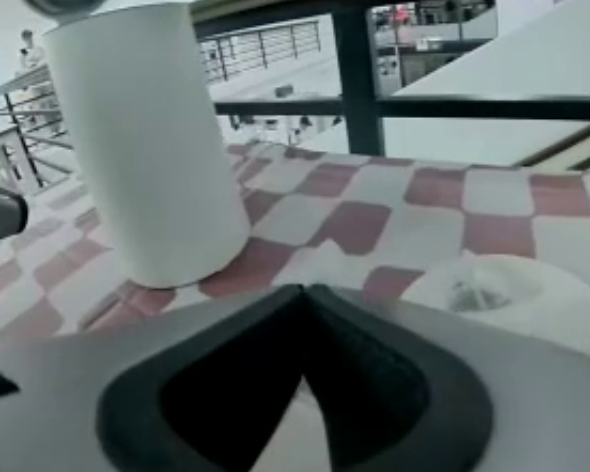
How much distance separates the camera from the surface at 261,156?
Around 52.1 cm.
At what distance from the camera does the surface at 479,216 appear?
Around 29.7 cm.
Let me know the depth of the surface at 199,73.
Around 24.5 cm.
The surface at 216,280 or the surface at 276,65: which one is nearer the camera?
The surface at 216,280.
